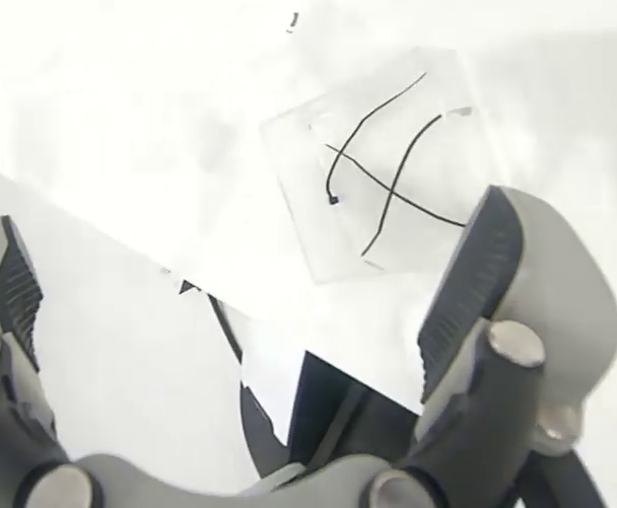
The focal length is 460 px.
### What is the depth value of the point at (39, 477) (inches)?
2.5 inches.

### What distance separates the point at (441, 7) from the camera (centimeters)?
20.6 centimeters.

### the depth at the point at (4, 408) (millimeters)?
72 millimeters.

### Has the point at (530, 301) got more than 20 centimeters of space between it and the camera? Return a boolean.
False

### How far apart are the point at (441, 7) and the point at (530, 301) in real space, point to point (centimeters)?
17.2 centimeters.

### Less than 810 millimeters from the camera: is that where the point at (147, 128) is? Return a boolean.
True

